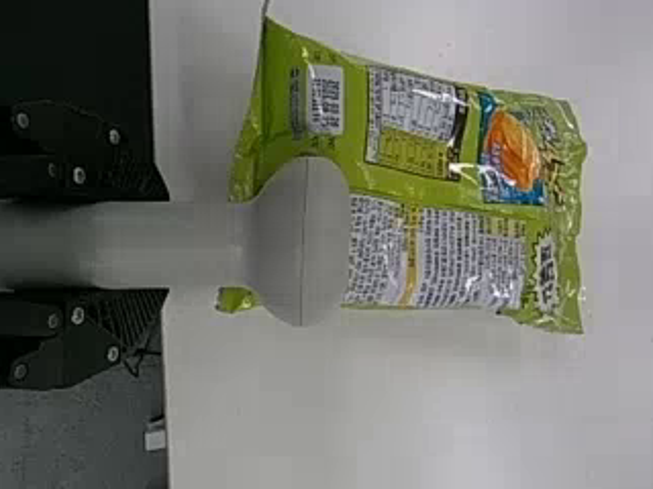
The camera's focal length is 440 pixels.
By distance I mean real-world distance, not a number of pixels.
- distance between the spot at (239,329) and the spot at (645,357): 337 mm.
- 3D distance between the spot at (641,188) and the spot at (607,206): 54 mm.
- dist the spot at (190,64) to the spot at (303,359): 188 mm.
